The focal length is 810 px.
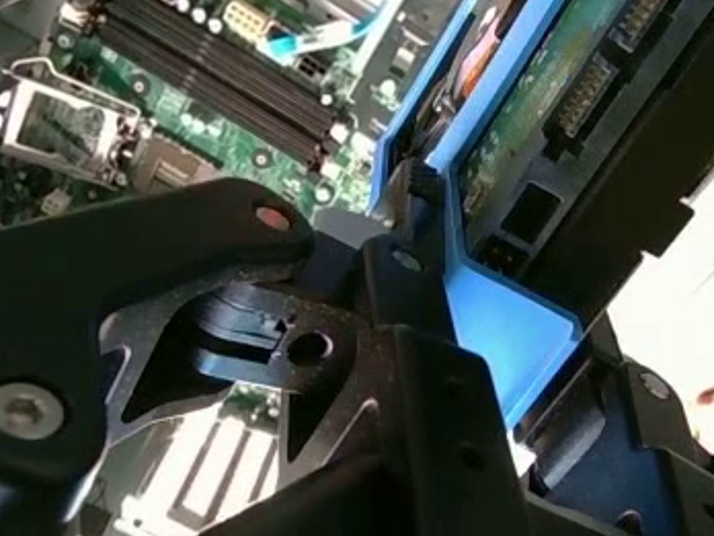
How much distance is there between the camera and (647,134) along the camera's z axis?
119 millimetres

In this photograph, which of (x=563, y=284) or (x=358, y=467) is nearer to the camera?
(x=358, y=467)

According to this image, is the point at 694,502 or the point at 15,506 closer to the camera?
the point at 15,506

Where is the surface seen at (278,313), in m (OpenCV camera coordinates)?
(-0.010, 0.006, 0.110)

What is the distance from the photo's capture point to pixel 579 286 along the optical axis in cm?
13.1

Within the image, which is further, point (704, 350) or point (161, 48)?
point (704, 350)

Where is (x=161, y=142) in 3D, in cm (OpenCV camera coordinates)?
(-10.7, -6.9, 46.3)

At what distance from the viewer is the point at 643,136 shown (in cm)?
11.9

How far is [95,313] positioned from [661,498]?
0.07 m

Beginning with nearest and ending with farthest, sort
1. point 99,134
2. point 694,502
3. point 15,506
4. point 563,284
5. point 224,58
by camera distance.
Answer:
point 15,506
point 694,502
point 563,284
point 224,58
point 99,134

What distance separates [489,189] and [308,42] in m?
0.26

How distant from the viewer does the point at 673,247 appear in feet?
1.52

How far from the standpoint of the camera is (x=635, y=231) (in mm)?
125

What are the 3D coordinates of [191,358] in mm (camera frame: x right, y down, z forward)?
(-22, 12, 112)

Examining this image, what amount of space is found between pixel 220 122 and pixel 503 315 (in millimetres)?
347

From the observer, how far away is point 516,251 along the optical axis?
132 millimetres

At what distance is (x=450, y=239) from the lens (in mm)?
133

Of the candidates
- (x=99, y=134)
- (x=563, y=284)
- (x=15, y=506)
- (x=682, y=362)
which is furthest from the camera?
(x=682, y=362)

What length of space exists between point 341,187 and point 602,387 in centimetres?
34.1

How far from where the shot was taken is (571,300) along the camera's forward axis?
13.2cm

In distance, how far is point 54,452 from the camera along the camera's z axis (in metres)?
0.07

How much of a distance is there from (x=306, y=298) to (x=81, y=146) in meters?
0.39
